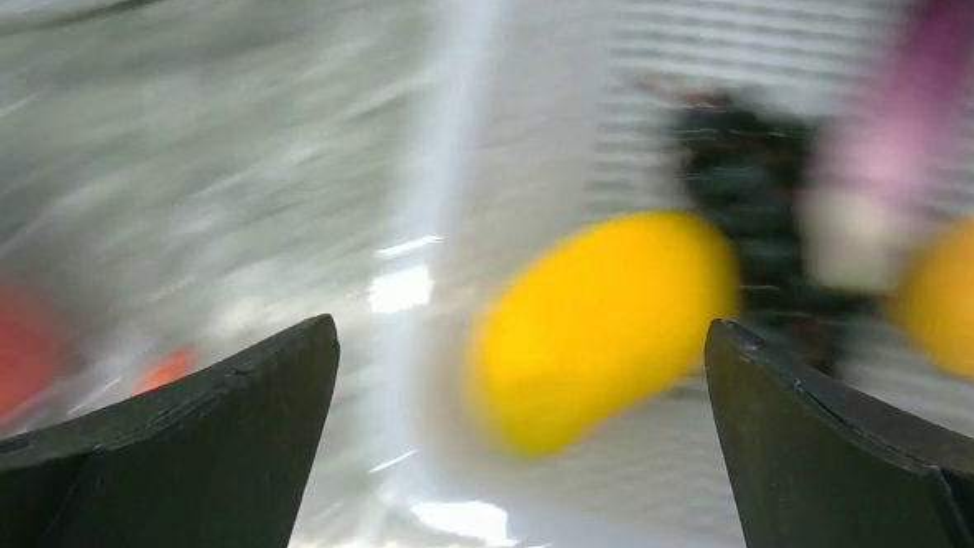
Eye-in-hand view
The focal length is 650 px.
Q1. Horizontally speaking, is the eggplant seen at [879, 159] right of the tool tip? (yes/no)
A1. Yes.

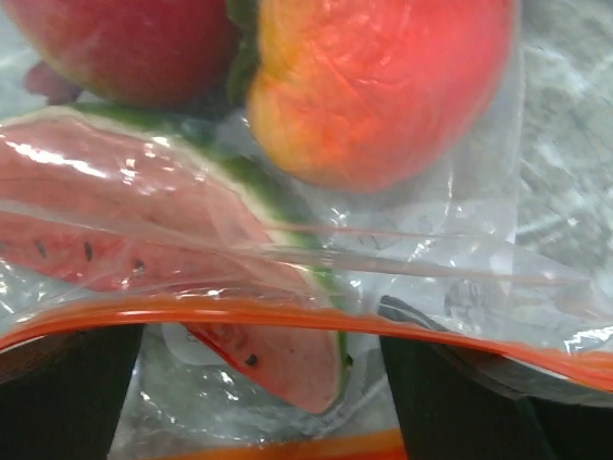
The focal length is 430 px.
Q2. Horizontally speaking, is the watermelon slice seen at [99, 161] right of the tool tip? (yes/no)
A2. No.

